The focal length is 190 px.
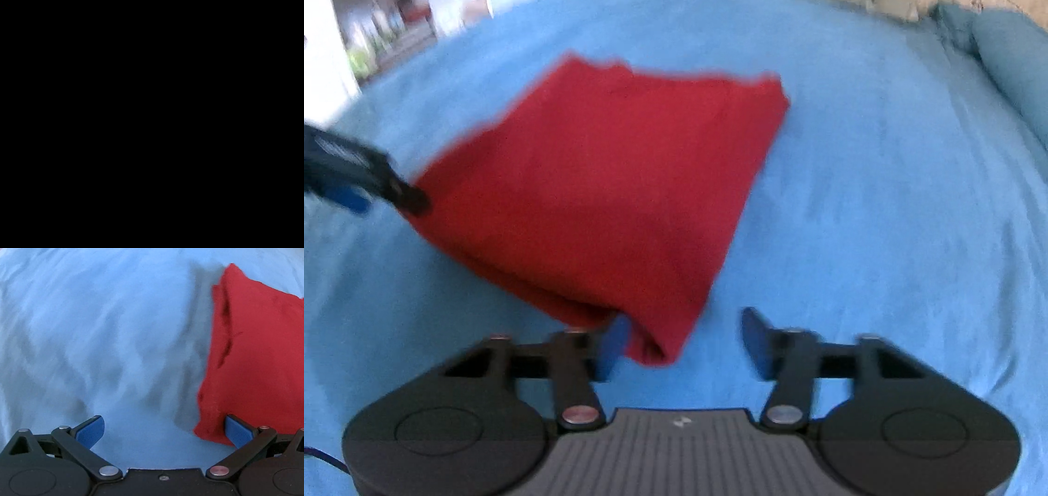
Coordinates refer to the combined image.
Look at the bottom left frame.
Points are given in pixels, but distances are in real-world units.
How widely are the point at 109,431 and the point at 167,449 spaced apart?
0.052 meters

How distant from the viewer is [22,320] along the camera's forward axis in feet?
0.585

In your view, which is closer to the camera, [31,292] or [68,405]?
[68,405]

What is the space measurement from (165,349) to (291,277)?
0.415 meters

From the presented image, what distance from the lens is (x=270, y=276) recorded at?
29.9cm

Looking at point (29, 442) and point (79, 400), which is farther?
point (79, 400)

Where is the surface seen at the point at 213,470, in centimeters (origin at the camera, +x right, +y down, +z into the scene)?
(2.2, 3.6, 5.9)

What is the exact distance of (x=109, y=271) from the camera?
230mm

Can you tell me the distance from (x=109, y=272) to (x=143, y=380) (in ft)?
0.554

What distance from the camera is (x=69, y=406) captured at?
153 mm

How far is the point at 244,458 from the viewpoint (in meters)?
0.064

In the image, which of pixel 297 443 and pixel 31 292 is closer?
pixel 297 443

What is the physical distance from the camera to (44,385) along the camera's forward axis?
0.156 metres

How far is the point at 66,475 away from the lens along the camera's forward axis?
0.054 metres

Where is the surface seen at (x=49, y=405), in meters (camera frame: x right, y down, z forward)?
(-0.095, 0.031, 0.150)

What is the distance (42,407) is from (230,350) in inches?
7.45

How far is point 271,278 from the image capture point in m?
0.295

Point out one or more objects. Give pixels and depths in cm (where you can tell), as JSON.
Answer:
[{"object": "wrinkled blue bed sheet", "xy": [91, 325], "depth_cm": 19.0}, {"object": "folded red fabric garment", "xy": [269, 360]}]
